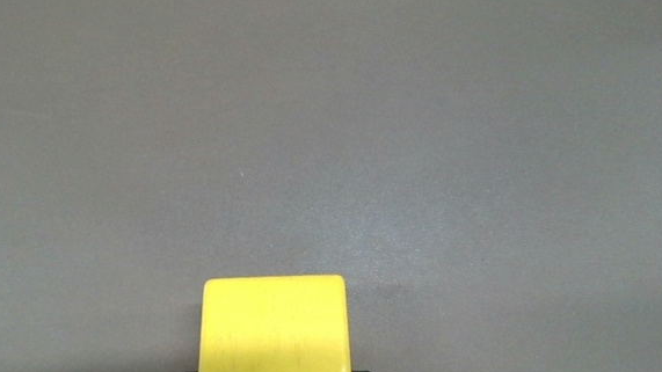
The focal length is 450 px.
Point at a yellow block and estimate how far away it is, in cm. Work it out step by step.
Position in the image: (274, 365)
Opposite edges: (200, 356), (349, 352)
Span in the image = sqrt((349 - 200)^2 + (356 - 352)^2) = 149 px
True span ≈ 4.8 cm
Distance from the camera = focal length * true span / span in the image = 450 * 4.8 / 149 = 14.5 cm
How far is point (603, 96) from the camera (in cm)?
21.5
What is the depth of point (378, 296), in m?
0.195
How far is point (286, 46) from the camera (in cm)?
21.5
